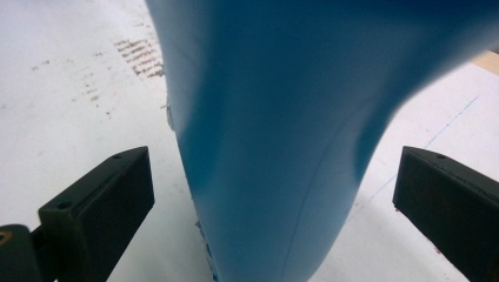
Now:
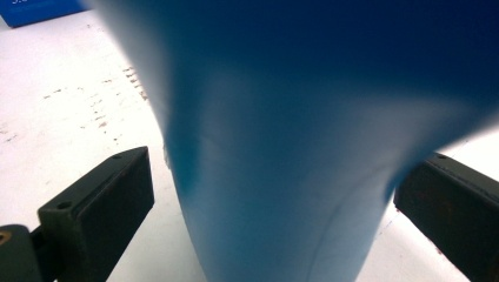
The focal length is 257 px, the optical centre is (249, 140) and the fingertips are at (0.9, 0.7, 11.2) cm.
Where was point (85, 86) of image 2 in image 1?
[75, 58]
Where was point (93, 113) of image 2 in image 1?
[84, 86]
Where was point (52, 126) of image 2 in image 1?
[42, 98]
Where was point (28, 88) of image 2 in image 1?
[15, 59]
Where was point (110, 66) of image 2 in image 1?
[100, 39]
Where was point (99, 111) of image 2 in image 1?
[90, 84]
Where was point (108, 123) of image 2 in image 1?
[100, 97]
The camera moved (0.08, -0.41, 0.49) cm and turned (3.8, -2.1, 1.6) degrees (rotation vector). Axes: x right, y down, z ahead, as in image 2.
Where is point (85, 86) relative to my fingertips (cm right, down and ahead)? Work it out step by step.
Same point in image 1: (75, 58)
Lens distortion: small
With the camera's turn undone = (75, 58) rotated by (-3.8, 2.1, -1.6) degrees = (89, 83)
Disparity in x = 89 − 85 = 4 px, too small to triangulate
Depth by eye ≈ 24.5 cm
Right of the camera ≈ -15.8 cm
Down from the camera ≈ -5.2 cm
Offset = (right, down, depth) − fingertips = (-15.8, -5.2, 24.5) − (0.9, 0.7, 11.2) = (-16.7, -5.9, 13.3) cm
Would the fingertips close on that exact spot? no
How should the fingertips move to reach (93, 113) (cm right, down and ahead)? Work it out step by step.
Same point in image 1: (84, 86)
Lens distortion: small
With the camera's turn undone = (84, 86) rotated by (-3.8, 2.1, -1.6) degrees = (98, 109)
Disparity in x = 98 − 93 = 5 px, too small to triangulate
Depth by eye ≈ 21.8 cm
Right of the camera = (x − centre x) × depth ÷ focal length = (93 − 249) × 21.8 ÷ 257 = -13.2 cm
Down from the camera = (y − centre y) × depth ÷ focal length = (113 − 140) × 21.8 ÷ 257 = -2.3 cm
Offset = (right, down, depth) − fingertips = (-13.2, -2.3, 21.8) − (0.9, 0.7, 11.2) = (-14.1, -3.0, 10.6) cm
Would the fingertips close on that exact spot? no
